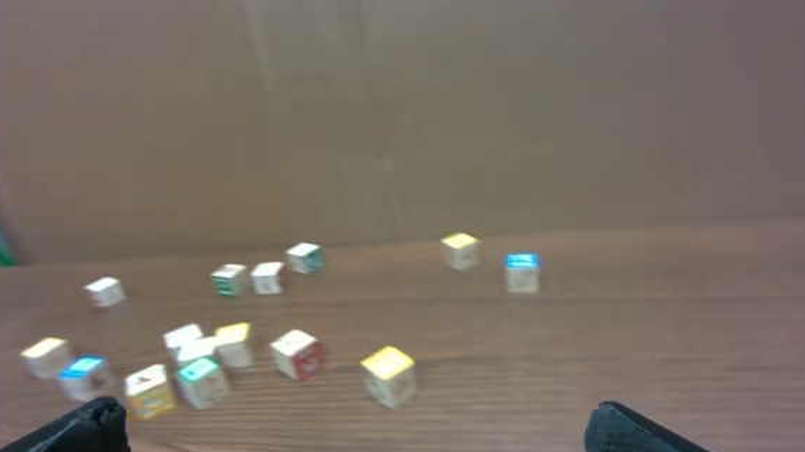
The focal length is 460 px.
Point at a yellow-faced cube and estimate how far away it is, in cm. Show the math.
Position in the image: (388, 368)
Opposite edges: (371, 356), (411, 396)
Apparent span = √((411 - 371)² + (396 - 356)²) = 57 px
True span ≈ 4.4 cm
Distance = focal length · true span / apparent span = 460 · 4.4 / 57 = 35.5 cm
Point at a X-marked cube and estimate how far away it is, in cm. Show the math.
Position in the image: (148, 397)
Opposite edges: (141, 372), (155, 415)
Apparent span = √((155 - 141)² + (415 - 372)²) = 45 px
True span ≈ 4.0 cm
Distance = focal length · true span / apparent span = 460 · 4.0 / 45 = 40.9 cm
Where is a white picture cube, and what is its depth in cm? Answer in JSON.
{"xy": [47, 356], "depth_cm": 48.2}
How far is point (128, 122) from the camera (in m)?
0.702
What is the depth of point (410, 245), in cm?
63.3
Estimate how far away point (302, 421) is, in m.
0.363
